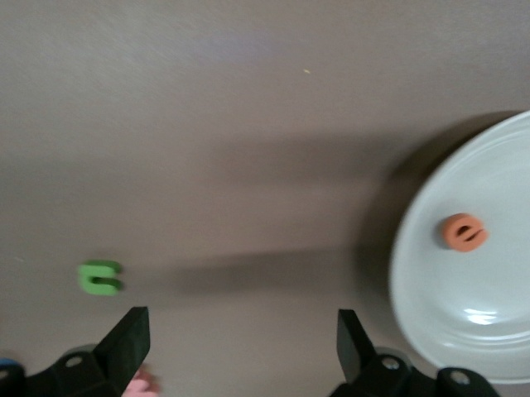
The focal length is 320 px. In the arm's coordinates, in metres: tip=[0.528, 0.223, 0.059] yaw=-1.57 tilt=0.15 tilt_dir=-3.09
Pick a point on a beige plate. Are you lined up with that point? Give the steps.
Beige plate: at (431, 307)
Going straight down, the gripper lands at: (250, 258)
Offset right in the image ≈ 0.130 m
Offset up in the image ≈ -0.037 m
Image right, in the arm's axes = (cos(yaw), sin(yaw)) = (cos(-1.57), sin(-1.57)) = (0.001, -1.000)
Image up, in the arm's axes = (-sin(yaw), cos(yaw)) = (1.000, 0.001)
Move = offset right × image right + offset up × image up = 0.130 × (0.001, -1.000) + (-0.037) × (1.000, 0.001) = (-0.037, -0.130) m
New position = tip + move = (0.528, 0.223) + (-0.037, -0.130) = (0.491, 0.093) m
Distance to move = √((-0.037)² + (-0.130)²) = 0.135 m
Lined up (within 0.02 m)? 0.135 ≥ 0.02, so no
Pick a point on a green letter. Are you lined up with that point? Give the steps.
Green letter: at (102, 277)
Going straight down, the gripper lands at: (250, 258)
Offset right in the image ≈ -0.108 m
Offset up in the image ≈ -0.013 m
Image right, in the arm's axes = (cos(yaw), sin(yaw)) = (cos(-1.57), sin(-1.57)) = (0.001, -1.000)
Image up, in the arm's axes = (-sin(yaw), cos(yaw)) = (1.000, 0.001)
Move = offset right × image right + offset up × image up = -0.108 × (0.001, -1.000) + (-0.013) × (1.000, 0.001) = (-0.013, 0.108) m
New position = tip + move = (0.528, 0.223) + (-0.013, 0.108) = (0.515, 0.331) m
Distance to move = √((-0.013)² + 0.108²) = 0.109 m
Lined up (within 0.02 m)? 0.109 ≥ 0.02, so no
